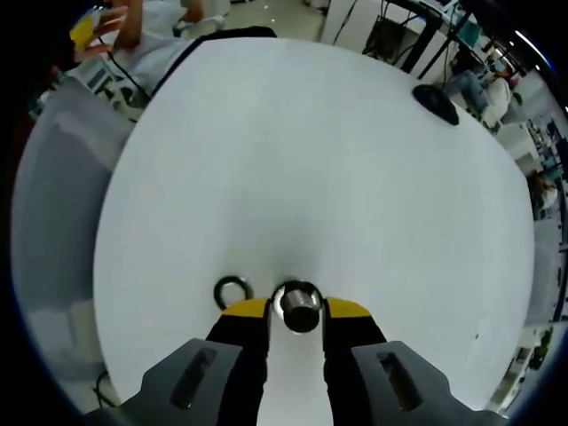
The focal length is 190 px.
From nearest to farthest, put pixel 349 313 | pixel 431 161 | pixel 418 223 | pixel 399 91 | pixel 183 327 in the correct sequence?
1. pixel 349 313
2. pixel 183 327
3. pixel 418 223
4. pixel 431 161
5. pixel 399 91

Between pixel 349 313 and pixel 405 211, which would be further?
pixel 405 211

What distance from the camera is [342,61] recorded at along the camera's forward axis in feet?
0.732

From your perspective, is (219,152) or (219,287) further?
(219,152)

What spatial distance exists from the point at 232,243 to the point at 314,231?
0.237 feet

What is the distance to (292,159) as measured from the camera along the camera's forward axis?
6.92 inches

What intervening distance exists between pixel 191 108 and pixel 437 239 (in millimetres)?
338

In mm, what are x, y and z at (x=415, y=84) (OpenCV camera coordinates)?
(240, -254, 233)

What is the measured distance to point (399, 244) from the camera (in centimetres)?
16.5

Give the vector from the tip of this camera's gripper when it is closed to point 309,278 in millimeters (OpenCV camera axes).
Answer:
(12, -10, 28)

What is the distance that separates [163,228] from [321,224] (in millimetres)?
151

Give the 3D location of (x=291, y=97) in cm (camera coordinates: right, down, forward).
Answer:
(0.1, -14.4, 19.4)

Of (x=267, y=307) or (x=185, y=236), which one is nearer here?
(x=267, y=307)

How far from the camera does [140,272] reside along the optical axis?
5.57 inches

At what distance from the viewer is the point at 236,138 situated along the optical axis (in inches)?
6.99

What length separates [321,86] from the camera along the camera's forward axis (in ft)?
0.666

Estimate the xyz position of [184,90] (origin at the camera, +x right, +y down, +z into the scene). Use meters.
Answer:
(-0.154, -0.183, 0.193)

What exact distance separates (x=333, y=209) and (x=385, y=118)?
0.497 ft

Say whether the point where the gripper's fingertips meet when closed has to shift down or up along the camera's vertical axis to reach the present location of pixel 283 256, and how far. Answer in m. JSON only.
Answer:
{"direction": "up", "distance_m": 0.029}

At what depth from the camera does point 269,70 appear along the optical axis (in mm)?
205

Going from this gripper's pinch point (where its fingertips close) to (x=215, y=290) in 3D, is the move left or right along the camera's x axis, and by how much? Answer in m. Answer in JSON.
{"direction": "left", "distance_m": 0.070}

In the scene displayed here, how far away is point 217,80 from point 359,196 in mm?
242

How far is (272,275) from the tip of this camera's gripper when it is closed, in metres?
0.035

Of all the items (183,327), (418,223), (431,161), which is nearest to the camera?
(183,327)

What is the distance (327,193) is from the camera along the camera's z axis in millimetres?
170

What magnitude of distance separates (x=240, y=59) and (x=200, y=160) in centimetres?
19.7

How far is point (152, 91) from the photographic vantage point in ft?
0.644
